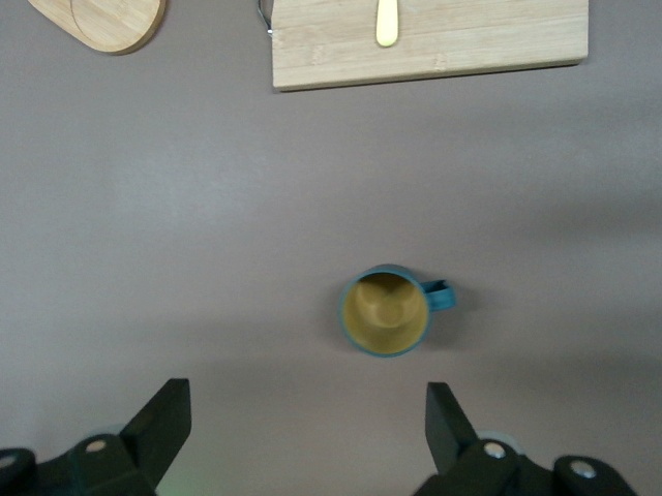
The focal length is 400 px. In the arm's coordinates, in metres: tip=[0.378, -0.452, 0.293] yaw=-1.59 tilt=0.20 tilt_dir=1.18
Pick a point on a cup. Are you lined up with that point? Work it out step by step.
Cup: pixel (385, 313)
Spot straight below the gripper: (373, 303)
Gap right in the picture ≈ 0.013 m
Gap up in the picture ≈ -0.012 m
Picture right, in the arm's axes = (cos(yaw), sin(yaw)) = (cos(-1.59), sin(-1.59)) = (-0.019, -1.000)
Picture up, in the arm's axes = (-sin(yaw), cos(yaw)) = (1.000, -0.019)
Move = gap right * picture right + gap up * picture up = 0.013 * (-0.019, -1.000) + (-0.012) * (1.000, -0.019) = (-0.012, -0.013) m
Goal = tip + move = (0.378, -0.452) + (-0.012, -0.013) = (0.366, -0.465) m
Distance to move = sqrt((-0.012)^2 + (-0.013)^2) = 0.018 m
Lined up (within 0.02 m)? 0.018 < 0.02, so yes
